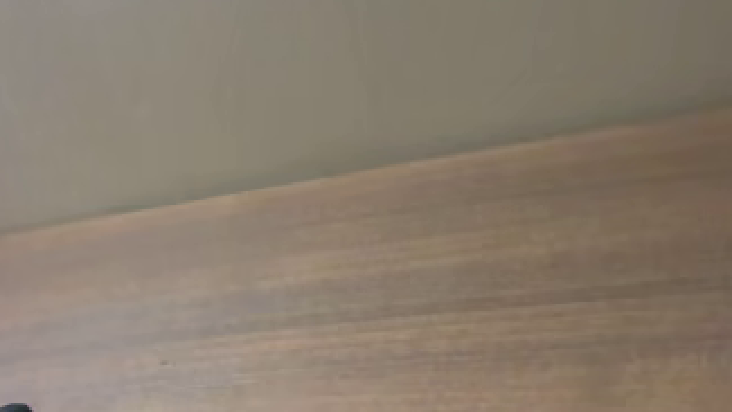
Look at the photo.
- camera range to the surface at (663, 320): 14.8 inches.
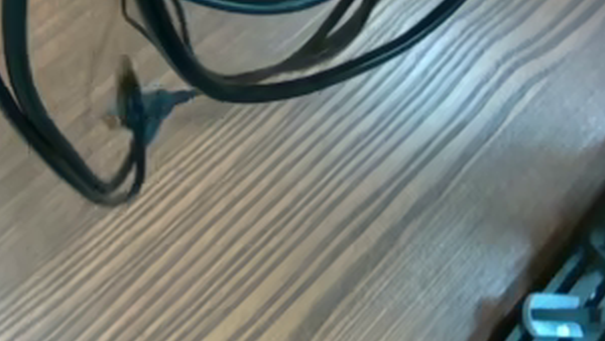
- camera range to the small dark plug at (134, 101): 16.3 inches.
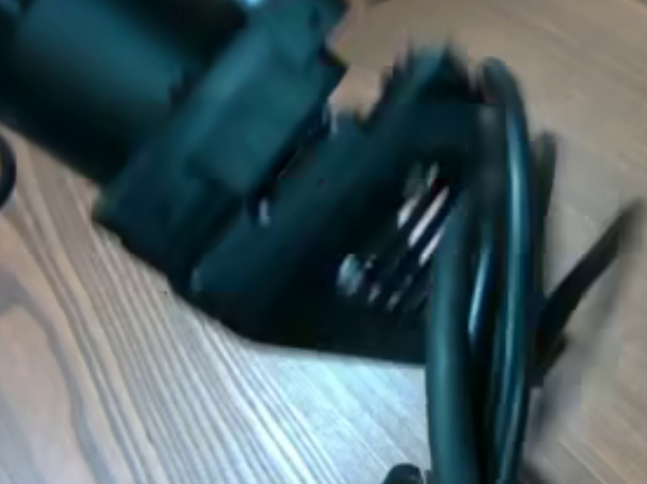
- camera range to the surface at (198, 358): 22.1 inches.
